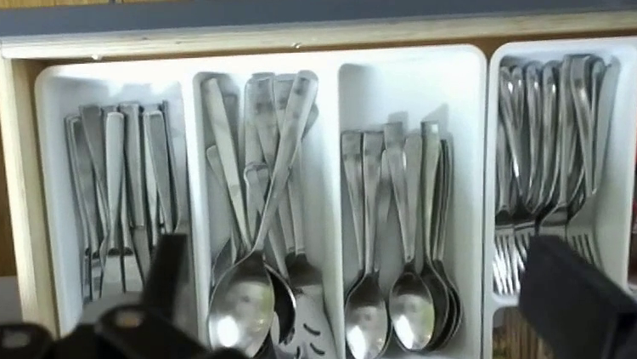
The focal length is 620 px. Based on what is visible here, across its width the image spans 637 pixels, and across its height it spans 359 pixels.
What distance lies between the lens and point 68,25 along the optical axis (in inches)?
15.21

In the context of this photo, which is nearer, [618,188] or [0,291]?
[618,188]

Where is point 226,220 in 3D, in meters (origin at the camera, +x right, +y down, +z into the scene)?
(-0.082, 0.036, 0.542)

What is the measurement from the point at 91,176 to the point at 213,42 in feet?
0.544

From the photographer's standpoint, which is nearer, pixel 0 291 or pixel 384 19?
pixel 384 19

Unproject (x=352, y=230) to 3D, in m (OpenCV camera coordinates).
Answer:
(0.028, 0.045, 0.560)

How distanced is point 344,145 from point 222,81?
0.119 metres

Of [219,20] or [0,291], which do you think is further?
[0,291]

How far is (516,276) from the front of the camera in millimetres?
575

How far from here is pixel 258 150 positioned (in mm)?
534

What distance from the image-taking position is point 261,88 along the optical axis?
1.715 ft

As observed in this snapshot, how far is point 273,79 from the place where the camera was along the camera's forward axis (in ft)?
1.714

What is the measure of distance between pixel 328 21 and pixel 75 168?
9.58 inches

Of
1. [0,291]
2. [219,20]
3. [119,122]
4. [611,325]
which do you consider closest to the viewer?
[611,325]

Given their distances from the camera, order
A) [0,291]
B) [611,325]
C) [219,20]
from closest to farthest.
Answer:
1. [611,325]
2. [219,20]
3. [0,291]

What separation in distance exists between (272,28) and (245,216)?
181 millimetres

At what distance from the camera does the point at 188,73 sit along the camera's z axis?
48.5cm

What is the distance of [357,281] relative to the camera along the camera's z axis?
561mm

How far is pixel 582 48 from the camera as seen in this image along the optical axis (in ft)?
1.753

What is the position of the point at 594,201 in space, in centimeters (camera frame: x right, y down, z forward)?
(24.0, 2.0, 59.0)

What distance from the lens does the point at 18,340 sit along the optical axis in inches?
3.94

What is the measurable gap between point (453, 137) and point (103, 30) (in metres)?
0.315

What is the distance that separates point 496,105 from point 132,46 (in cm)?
29.8
